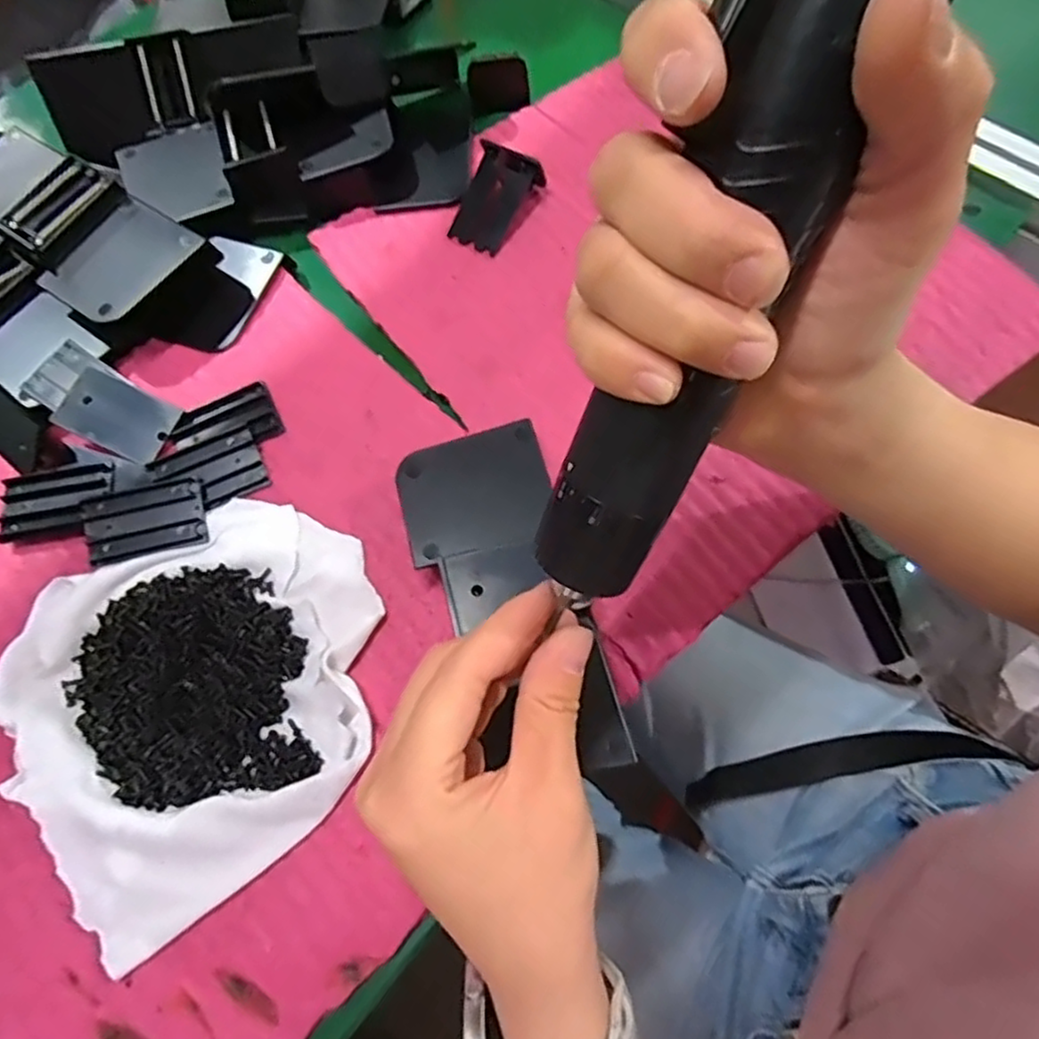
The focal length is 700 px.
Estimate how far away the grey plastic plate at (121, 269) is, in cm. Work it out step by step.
Edge pixels: (69, 307), (168, 218)
True size ≈ 7.1 cm
Size in the image = √((168 - 69)² + (307 - 218)²) = 133 px
Depth = focal length · true size / size in the image = 700 · 7.1 / 133 = 37.4 cm
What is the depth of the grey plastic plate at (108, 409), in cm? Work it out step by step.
Edge pixels: (68, 391), (166, 440)
True size ≈ 5.7 cm
Size in the image = √((166 - 68)² + (440 - 391)²) = 110 px
Depth = focal length · true size / size in the image = 700 · 5.7 / 110 = 36.3 cm
